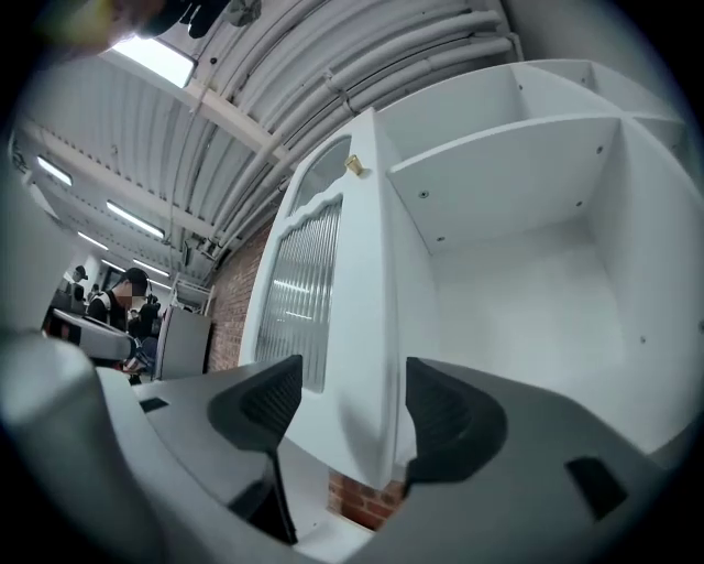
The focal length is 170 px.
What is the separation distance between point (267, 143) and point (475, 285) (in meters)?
1.362

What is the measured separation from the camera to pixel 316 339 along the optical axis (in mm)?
169

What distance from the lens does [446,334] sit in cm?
29.0

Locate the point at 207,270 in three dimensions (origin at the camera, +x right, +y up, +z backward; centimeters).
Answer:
(-321.5, 18.2, -296.5)

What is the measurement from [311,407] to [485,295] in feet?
1.088

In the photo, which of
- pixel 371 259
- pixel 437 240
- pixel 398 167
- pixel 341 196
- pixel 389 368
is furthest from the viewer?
pixel 437 240

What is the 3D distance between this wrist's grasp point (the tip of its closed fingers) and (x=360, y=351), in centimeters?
1.7

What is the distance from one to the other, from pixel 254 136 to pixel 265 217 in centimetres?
81.5

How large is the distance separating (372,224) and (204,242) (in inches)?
143.00

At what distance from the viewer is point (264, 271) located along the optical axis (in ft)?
0.989

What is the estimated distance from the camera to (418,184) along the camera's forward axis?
8.19 inches

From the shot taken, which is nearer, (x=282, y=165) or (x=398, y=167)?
(x=398, y=167)

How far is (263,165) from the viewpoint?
1128 mm

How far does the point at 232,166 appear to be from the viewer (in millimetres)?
1320

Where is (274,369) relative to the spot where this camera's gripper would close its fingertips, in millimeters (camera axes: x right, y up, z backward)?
(-30, 10, 38)

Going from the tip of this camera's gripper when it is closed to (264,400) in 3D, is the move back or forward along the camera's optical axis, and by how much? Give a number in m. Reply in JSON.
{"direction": "back", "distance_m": 0.050}

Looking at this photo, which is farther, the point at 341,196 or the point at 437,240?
the point at 437,240

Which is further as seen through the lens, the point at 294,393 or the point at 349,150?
the point at 349,150

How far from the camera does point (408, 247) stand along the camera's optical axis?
0.201 meters

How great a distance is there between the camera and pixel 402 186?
0.704ft

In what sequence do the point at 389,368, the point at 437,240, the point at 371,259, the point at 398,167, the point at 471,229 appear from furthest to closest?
the point at 437,240, the point at 471,229, the point at 398,167, the point at 371,259, the point at 389,368

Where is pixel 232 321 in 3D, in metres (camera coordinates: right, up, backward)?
(-1.054, -0.371, -1.242)

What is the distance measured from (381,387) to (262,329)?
0.742ft

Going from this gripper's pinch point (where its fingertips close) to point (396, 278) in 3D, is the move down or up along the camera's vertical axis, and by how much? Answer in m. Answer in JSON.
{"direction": "up", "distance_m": 0.053}

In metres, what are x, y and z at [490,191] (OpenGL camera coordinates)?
(0.206, 0.132, -0.191)

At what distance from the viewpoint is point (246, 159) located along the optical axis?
4.160 feet

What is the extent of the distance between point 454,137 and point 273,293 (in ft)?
1.948
